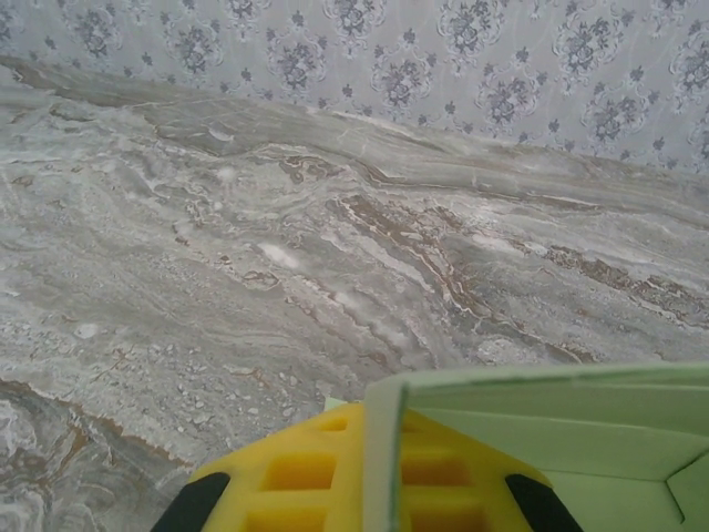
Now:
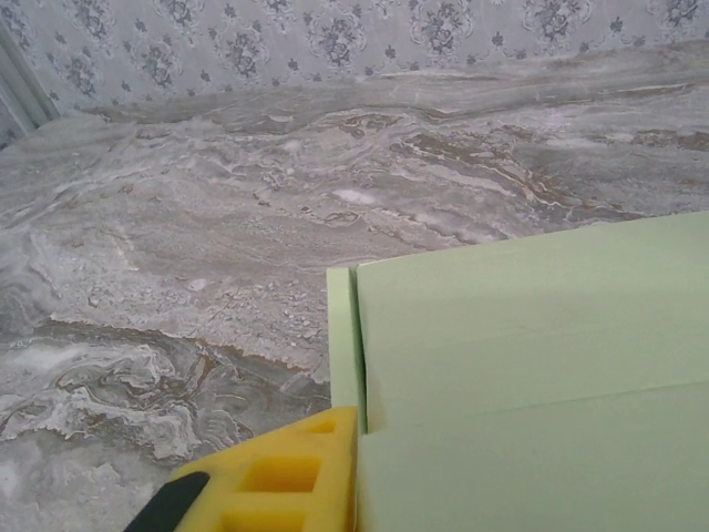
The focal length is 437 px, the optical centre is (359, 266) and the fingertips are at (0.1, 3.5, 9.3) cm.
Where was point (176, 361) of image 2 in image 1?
[41, 430]
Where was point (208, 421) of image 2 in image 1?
[64, 518]
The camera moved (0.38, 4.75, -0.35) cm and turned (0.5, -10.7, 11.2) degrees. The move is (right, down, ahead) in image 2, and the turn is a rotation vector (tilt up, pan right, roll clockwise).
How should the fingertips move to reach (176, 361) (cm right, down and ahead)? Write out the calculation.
Same point in image 1: (41, 430)
Lens distortion: small
With the camera's turn undone = (41, 430) rotated by (-0.5, 10.7, -11.2) degrees = (184, 463)
Disparity in y = 463 - 361 = 102 px
Pixels from centre = 463 - 266 = 197 px
Depth = (focal length * move down - pixels from centre * move ahead) / disparity = (437 * 4.75 - 197 * (-0.35)) / 102 = (2075.75 - (-68.95)) / 102 = 2144.7 / 102 = 21.0 cm
Right of the camera = (x - centre x) * depth / focal length = (176 - 359) * 21.0 / 437 = -8.8 cm
Down from the camera = (y - centre y) * depth / focal length = (361 - 266) * 21.0 / 437 = 4.6 cm
Offset = (right, down, depth) - fingertips = (-8.8, 4.6, 21.0) - (0.1, 3.5, 9.3) = (-8.9, 1.1, 11.7) cm
Between the fingers? no
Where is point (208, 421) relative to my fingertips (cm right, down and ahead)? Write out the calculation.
Same point in image 1: (64, 518)
Lens distortion: small
With the camera's turn undone = (64, 518) rotated by (-0.5, 10.7, -11.2) degrees = (217, 541)
Disparity in y = 541 - 421 = 120 px
Pixels from centre = 541 - 266 = 275 px
Depth = (focal length * move down - pixels from centre * move ahead) / disparity = (437 * 4.75 - 275 * (-0.35)) / 120 = (2075.75 - (-96.25)) / 120 = 2172 / 120 = 18.1 cm
Right of the camera = (x - centre x) * depth / focal length = (208 - 359) * 18.1 / 437 = -6.3 cm
Down from the camera = (y - centre y) * depth / focal length = (421 - 266) * 18.1 / 437 = 6.4 cm
Offset = (right, down, depth) - fingertips = (-6.3, 6.4, 18.1) - (0.1, 3.5, 9.3) = (-6.4, 2.9, 8.8) cm
Between the fingers? no
